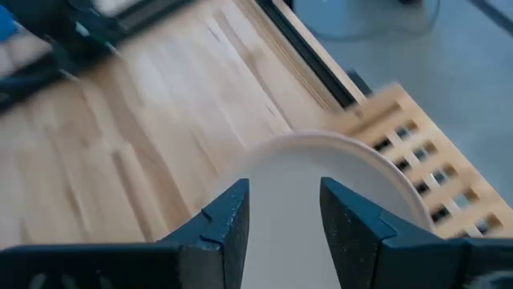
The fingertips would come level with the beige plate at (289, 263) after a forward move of 8 cm.
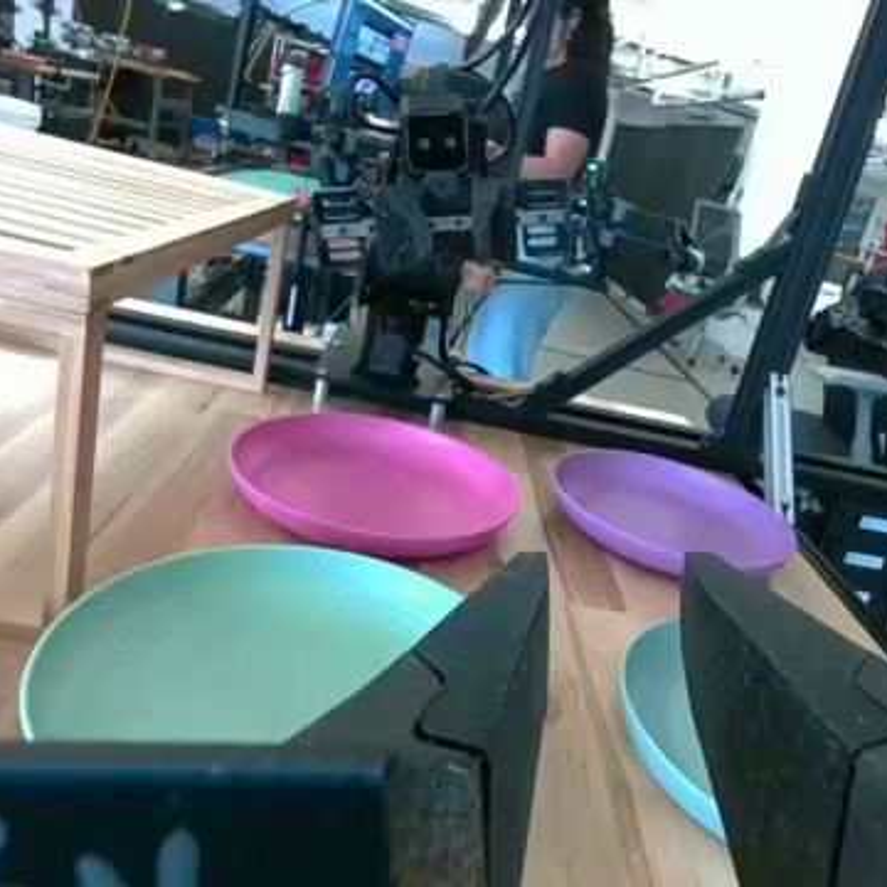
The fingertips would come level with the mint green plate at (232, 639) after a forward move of 23 cm.
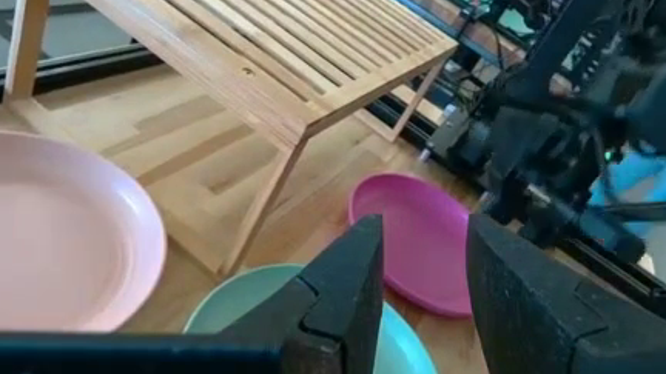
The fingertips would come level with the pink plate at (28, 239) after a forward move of 21 cm.
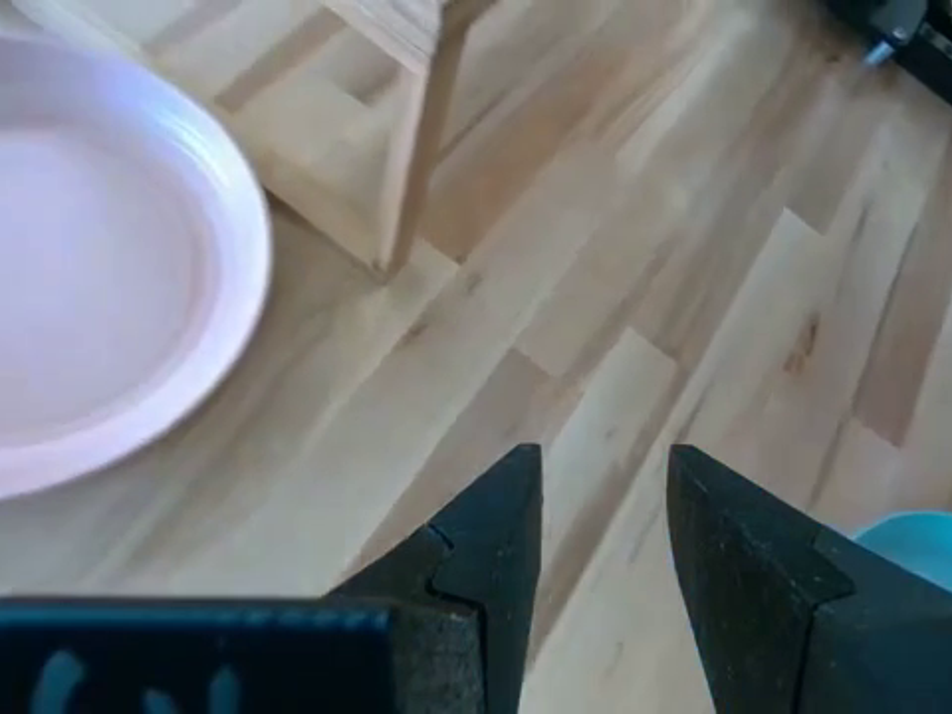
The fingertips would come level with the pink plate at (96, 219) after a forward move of 19 cm.
